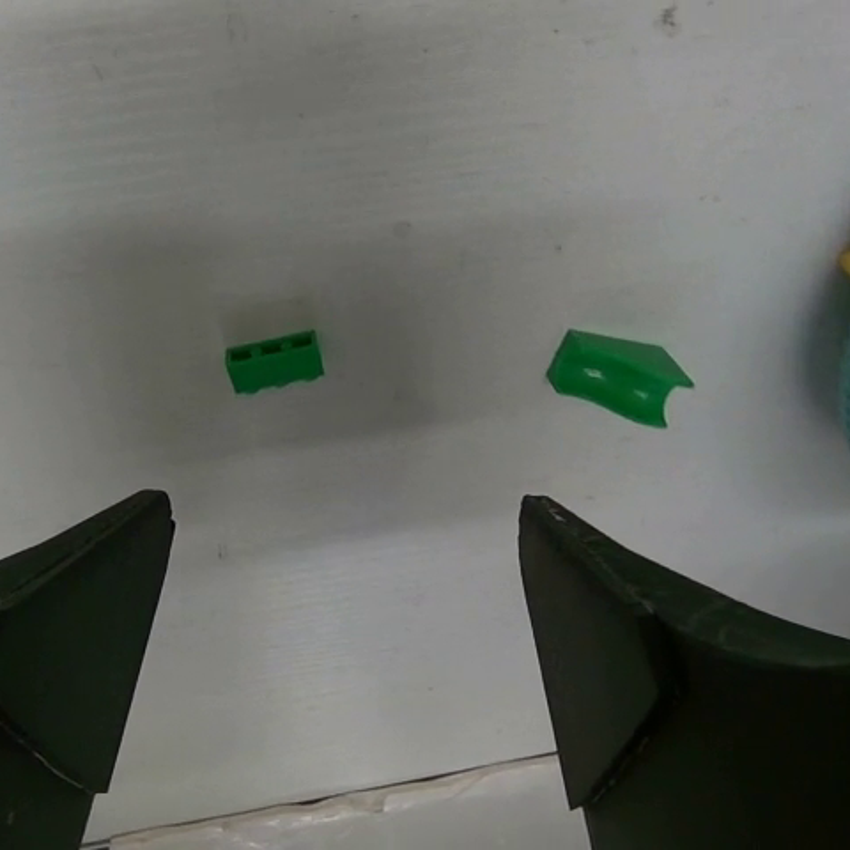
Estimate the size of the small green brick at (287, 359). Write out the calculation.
Actual span ≈ 2.3 cm
Edges: (229, 372), (319, 353)
Span in the image = sqrt((319 - 229)^2 + (372 - 353)^2) = 92 px
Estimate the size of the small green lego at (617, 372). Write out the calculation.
Actual span ≈ 3.2 cm
Edges: (559, 351), (668, 392)
Span in the image = sqrt((668 - 559)^2 + (392 - 351)^2) = 116 px
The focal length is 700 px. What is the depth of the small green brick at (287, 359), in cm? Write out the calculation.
Distance from the camera = focal length * actual span / span in the image = 700 * 2.3 / 92 = 17.5 cm
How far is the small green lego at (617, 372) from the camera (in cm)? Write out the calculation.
Distance from the camera = focal length * actual span / span in the image = 700 * 3.2 / 116 = 19.3 cm
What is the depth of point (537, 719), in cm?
34.0
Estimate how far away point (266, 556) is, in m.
0.233
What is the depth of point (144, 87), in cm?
13.9
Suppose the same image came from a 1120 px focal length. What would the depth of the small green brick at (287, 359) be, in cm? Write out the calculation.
Distance from the camera = focal length * actual span / span in the image = 1120 * 2.3 / 92 = 28.0 cm
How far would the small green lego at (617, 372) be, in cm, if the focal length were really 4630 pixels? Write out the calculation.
Distance from the camera = focal length * actual span / span in the image = 4630 * 3.2 / 116 = 127.7 cm
